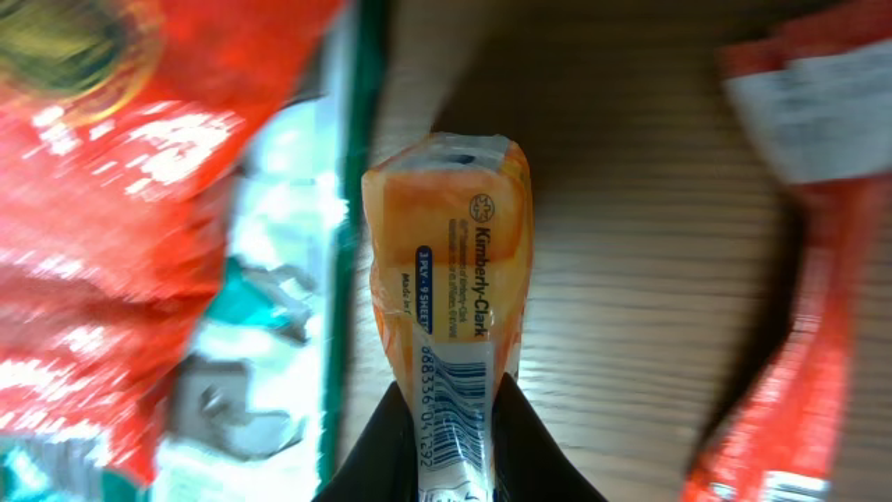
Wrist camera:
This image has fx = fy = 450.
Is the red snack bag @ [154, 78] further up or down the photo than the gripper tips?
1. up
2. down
1
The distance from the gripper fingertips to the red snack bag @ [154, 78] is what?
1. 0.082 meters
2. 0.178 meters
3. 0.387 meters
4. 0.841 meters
1
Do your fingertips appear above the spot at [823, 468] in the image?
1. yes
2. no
1
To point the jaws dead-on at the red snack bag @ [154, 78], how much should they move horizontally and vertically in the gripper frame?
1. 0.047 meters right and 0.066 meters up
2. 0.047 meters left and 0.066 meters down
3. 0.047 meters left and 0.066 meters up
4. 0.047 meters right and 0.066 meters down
3
